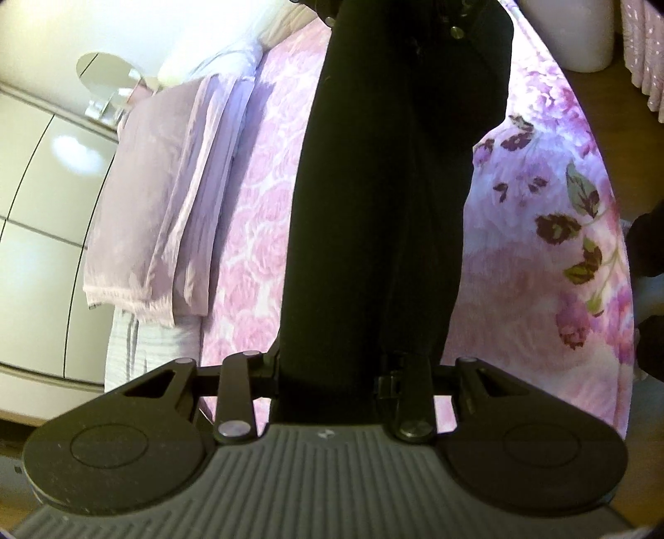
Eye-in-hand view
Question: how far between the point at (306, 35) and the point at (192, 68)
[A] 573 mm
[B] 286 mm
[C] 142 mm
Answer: A

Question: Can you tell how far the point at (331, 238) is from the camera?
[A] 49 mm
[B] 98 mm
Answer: B

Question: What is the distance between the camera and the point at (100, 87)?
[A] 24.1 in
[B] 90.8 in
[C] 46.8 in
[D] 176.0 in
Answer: C

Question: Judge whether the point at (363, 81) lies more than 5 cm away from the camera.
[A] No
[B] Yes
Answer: B

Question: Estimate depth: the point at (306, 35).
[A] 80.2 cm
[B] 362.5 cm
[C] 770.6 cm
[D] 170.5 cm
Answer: A

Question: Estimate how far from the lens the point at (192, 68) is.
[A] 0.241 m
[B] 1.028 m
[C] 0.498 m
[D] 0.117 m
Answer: B

